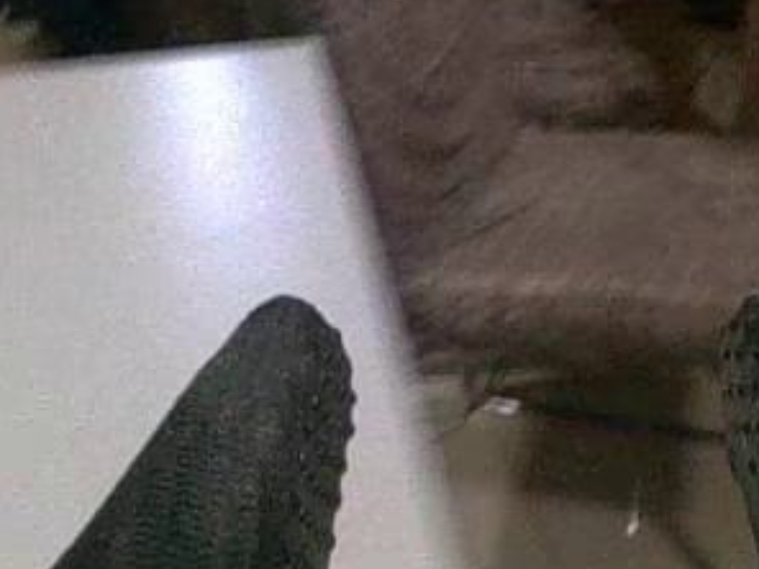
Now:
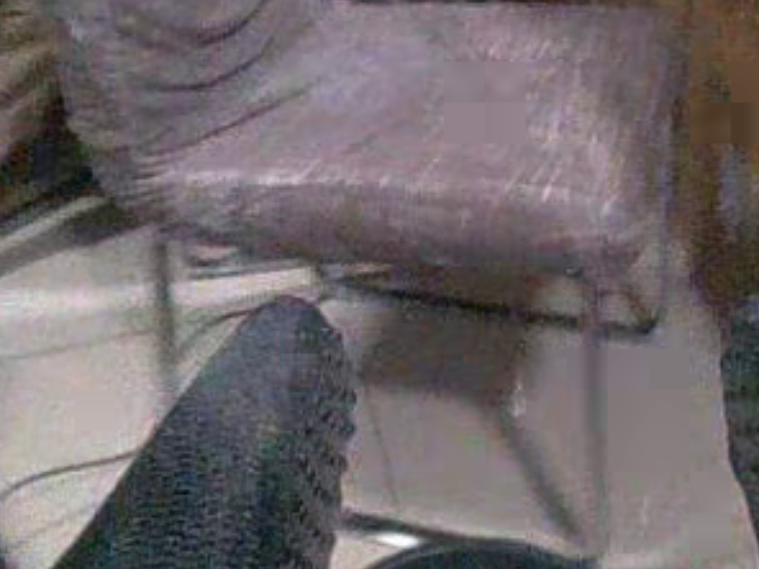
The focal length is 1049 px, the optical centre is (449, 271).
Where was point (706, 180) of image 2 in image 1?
out of view
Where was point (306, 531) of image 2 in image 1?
on the gripper
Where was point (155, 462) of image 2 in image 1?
on the gripper
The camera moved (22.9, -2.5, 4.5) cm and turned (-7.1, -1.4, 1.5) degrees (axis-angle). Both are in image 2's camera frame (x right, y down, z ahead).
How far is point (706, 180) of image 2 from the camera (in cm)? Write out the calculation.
Same point in image 1: out of view, so can't triangulate
Depth by eye ≈ 121.7 cm
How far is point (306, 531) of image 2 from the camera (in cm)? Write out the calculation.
Same point in image 1: it moves with the camera, so can't triangulate
Depth by eye ≈ 7.8 cm
